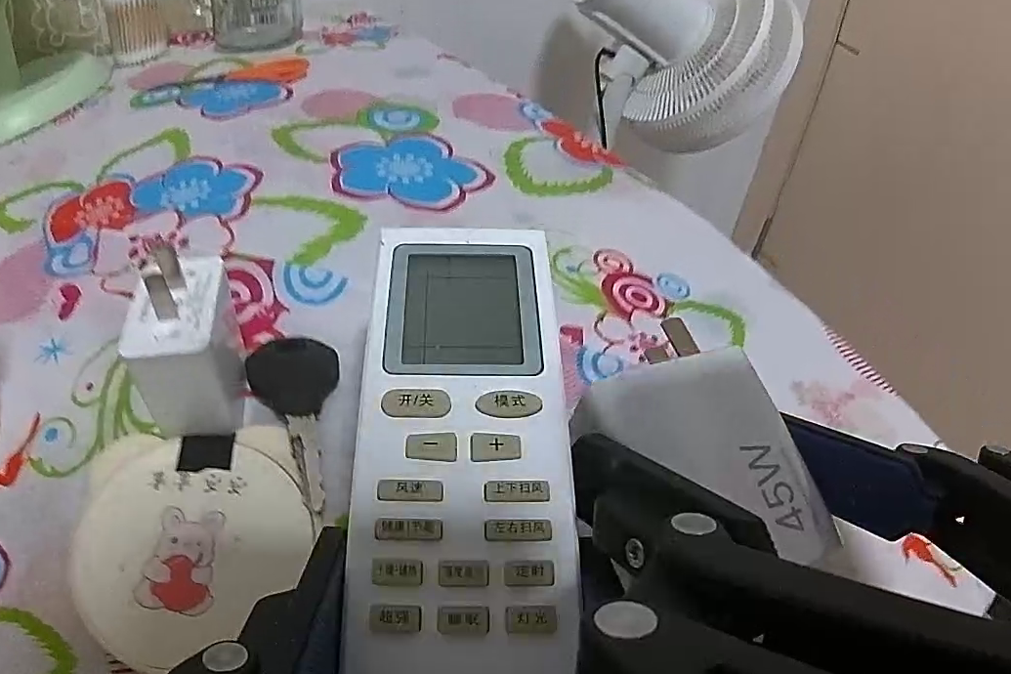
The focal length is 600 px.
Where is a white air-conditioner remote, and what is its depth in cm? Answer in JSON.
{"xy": [463, 592], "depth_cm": 10.4}
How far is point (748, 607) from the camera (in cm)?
6.6
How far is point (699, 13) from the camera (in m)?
0.56
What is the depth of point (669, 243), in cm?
26.9
